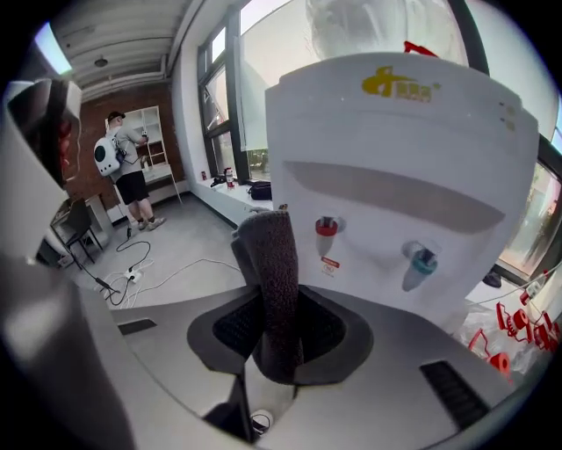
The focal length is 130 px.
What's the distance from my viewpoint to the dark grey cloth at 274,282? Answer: Around 85mm.
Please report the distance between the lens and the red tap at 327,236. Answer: 149mm from the camera.
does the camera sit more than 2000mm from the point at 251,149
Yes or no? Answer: no
